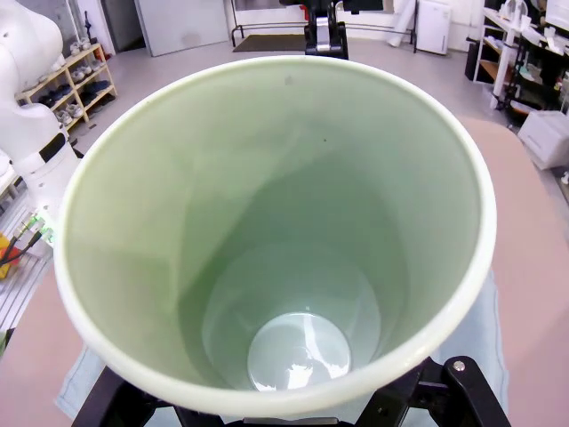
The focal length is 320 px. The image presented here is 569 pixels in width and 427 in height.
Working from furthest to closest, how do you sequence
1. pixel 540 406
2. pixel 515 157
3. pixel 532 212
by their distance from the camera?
1. pixel 515 157
2. pixel 532 212
3. pixel 540 406

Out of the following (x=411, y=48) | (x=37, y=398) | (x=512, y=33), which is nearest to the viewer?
(x=37, y=398)

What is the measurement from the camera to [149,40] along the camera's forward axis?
10.725 ft

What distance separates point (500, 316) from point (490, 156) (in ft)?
0.789

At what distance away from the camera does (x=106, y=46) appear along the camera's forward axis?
375.6 centimetres

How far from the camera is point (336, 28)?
244mm

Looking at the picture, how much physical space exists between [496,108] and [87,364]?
8.987ft

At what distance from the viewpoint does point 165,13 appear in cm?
305.8

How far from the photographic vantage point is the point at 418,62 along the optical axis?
265.5cm

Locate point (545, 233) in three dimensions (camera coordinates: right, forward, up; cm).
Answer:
(28.7, 28.1, -1.4)

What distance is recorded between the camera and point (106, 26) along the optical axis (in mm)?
3515

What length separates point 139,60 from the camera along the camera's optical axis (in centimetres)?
346.6

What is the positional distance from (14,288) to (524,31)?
275.7 cm

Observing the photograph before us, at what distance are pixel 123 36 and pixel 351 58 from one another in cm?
357.4

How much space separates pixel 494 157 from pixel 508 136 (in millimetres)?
84

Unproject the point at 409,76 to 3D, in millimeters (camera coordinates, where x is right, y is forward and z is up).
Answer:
(1024, 2428, 1227)

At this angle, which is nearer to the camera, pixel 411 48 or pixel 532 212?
pixel 532 212

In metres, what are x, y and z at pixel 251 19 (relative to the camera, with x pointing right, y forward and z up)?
(-0.447, 3.275, 2.382)

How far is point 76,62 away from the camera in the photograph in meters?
2.252

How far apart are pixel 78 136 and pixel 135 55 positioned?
2110 millimetres

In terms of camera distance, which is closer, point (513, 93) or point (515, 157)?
point (515, 157)

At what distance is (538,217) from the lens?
11.68 inches

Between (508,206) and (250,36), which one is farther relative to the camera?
(250,36)
